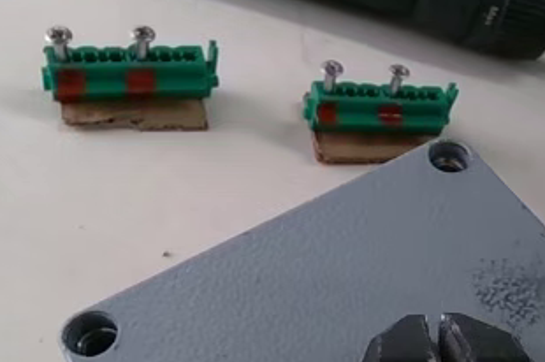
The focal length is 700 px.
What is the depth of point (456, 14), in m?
0.25
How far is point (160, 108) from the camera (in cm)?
21.0
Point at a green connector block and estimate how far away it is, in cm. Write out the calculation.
Location: (364, 109)
Edges: (305, 106), (451, 110)
Size in pixels = sqrt((451 - 305)^2 + (110 - 106)^2) = 146 px
Actual size: about 4.7 cm
Depth = focal length * actual size / size in pixels = 700 * 4.7 / 146 = 22.5 cm
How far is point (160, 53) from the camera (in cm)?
20.4
